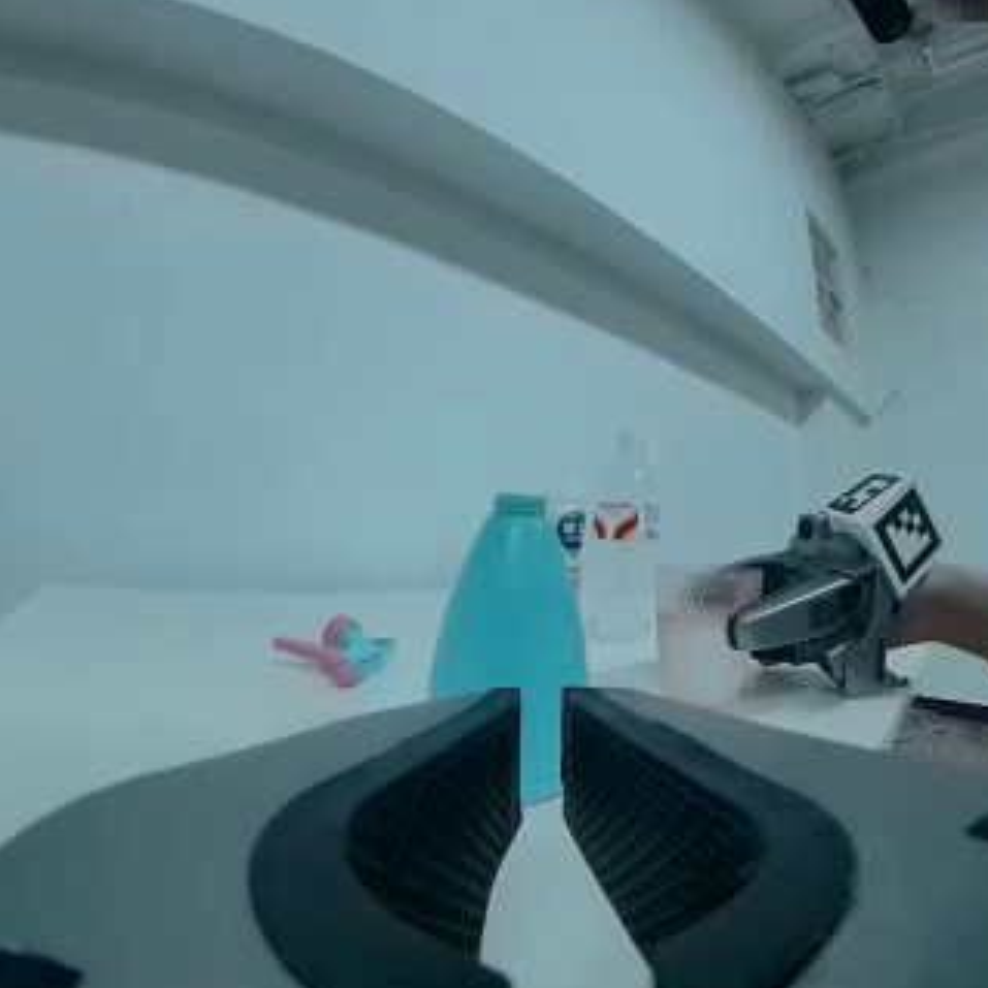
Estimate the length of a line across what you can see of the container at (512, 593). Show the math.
Real size ≈ 7.1 cm
Edge pixels: (442, 628), (587, 663)
Size in pixels = √((587 - 442)² + (663 - 628)²) = 149 px
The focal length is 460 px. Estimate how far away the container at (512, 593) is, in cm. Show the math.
Depth = focal length · real size / size in pixels = 460 · 7.1 / 149 = 21.9 cm
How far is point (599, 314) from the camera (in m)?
1.017
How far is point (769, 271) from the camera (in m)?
1.292
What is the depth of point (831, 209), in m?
1.881
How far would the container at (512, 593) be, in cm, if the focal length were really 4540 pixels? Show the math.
Depth = focal length · real size / size in pixels = 4540 · 7.1 / 149 = 216.3 cm
